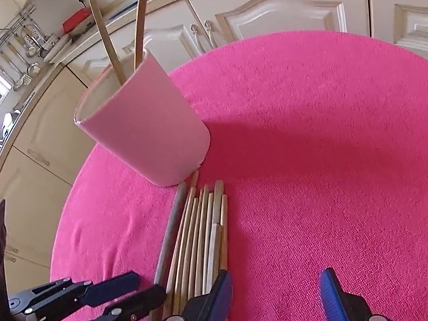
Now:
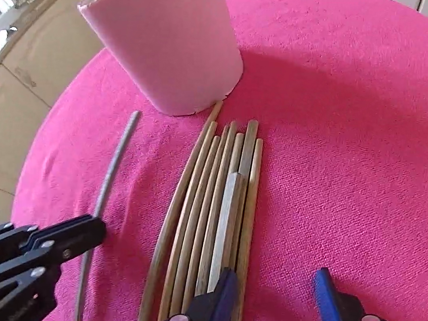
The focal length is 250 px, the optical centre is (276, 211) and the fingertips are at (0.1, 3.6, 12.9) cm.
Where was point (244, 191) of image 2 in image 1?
[220, 236]
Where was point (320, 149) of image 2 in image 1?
[271, 192]
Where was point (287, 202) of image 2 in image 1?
[251, 239]
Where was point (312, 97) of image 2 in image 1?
[262, 151]
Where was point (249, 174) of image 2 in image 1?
[220, 223]
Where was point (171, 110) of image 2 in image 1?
[163, 182]
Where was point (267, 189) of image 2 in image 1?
[235, 232]
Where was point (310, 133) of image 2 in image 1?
[263, 181]
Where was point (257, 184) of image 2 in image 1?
[227, 229]
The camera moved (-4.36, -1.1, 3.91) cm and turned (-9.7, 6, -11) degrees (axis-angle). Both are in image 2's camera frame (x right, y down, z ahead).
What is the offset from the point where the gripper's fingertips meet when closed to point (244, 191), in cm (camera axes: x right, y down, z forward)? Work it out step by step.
Same point in image 1: (220, 236)
Lens distortion: small
Corrected for the turn = (220, 236) rotated by (9.7, -6, 11) degrees = (192, 180)
Shift in x = 192 - 244 = -52 px
Pixels from centre = 192 - 276 = -84 px
Depth = (focal length · move right - pixels from centre · move ahead) / shift = (250 · (-4.36) - (-84) · 3.91) / (-52) = (-1090 - (-328.44)) / (-52) = -761.56 / (-52) = 14.6 cm
Right of the camera = (x - centre x) · depth / focal length = (244 - 276) · 14.6 / 250 = -1.9 cm
Down from the camera = (y - centre y) · depth / focal length = (191 - 211) · 14.6 / 250 = -1.2 cm
From the fingertips = (right, down, depth) - fingertips = (-1.9, -1.2, 14.6) - (0.1, 3.6, 12.9) = (-2.0, -4.8, 1.7) cm
Would the fingertips close on that exact spot? no
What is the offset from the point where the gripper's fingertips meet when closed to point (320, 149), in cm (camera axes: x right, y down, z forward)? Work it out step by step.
Same point in image 1: (271, 192)
Lens distortion: small
Corrected for the turn = (271, 192) rotated by (9.7, -6, 11) degrees = (252, 145)
Shift in x = 252 - 320 = -68 px
Pixels from centre = 252 - 276 = -24 px
Depth = (focal length · move right - pixels from centre · move ahead) / shift = (250 · (-4.36) - (-24) · 3.91) / (-68) = (-1090 - (-93.84)) / (-68) = -996.16 / (-68) = 14.6 cm
Right of the camera ≈ 2.6 cm
Down from the camera ≈ -3.8 cm
From the fingertips = (right, down, depth) - fingertips = (2.6, -3.8, 14.6) - (0.1, 3.6, 12.9) = (2.5, -7.4, 1.7) cm
Would the fingertips close on that exact spot? no
